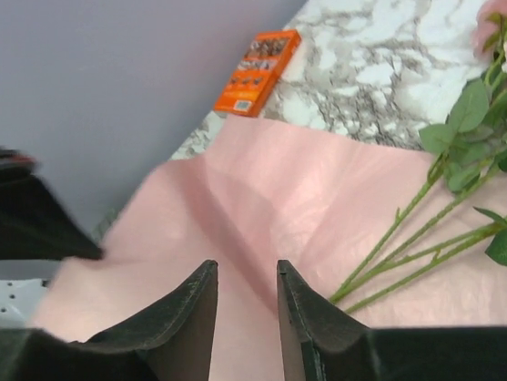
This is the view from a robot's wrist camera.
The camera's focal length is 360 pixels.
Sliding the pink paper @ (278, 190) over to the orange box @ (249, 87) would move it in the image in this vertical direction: up.
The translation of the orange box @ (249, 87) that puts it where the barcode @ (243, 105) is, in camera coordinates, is 1.0 centimeters left, 3.5 centimeters down and 1.1 centimeters back.
